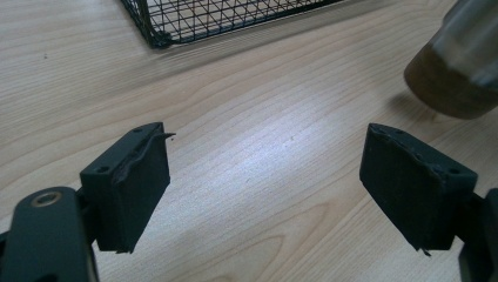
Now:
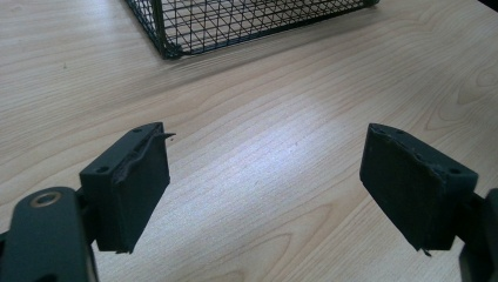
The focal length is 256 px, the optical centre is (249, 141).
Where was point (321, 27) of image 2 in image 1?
[321, 13]
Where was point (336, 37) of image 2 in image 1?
[337, 23]
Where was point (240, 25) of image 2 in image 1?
[233, 11]
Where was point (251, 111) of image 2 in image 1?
[244, 103]
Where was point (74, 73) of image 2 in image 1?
[55, 64]
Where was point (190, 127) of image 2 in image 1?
[178, 121]
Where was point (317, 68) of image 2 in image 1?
[316, 57]
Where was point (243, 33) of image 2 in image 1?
[237, 20]
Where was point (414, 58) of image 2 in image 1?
[420, 45]
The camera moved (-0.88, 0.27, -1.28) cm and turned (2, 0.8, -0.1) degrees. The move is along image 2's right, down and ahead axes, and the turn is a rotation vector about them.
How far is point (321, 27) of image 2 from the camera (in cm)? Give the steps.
In image 1: (321, 13)
Lens distortion: small
With the camera's turn undone = (321, 13) rotated by (-2, -0.8, 0.1) degrees = (316, 25)
Disparity in x = 316 - 321 = -5 px, too small to triangulate
Depth by eye: about 30.7 cm
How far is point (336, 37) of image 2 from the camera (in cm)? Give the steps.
In image 1: (337, 23)
Lens distortion: small
With the camera's turn undone = (337, 23) rotated by (-2, -0.8, 0.1) degrees = (332, 34)
Disparity in x = 332 - 336 = -4 px, too small to triangulate
Depth by eye: about 30.3 cm
